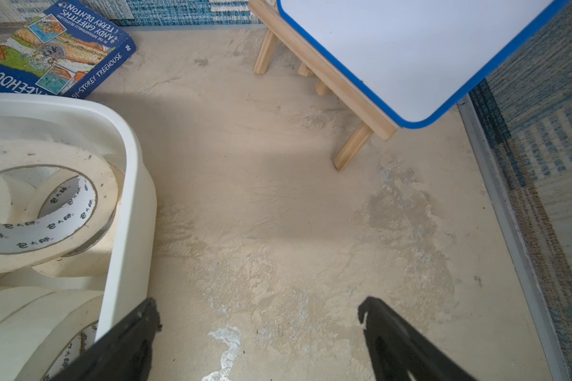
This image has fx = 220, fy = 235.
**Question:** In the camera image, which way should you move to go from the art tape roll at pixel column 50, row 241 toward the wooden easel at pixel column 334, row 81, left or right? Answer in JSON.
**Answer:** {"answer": "right"}

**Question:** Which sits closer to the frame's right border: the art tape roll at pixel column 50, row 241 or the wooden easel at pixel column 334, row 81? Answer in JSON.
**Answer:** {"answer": "the wooden easel"}

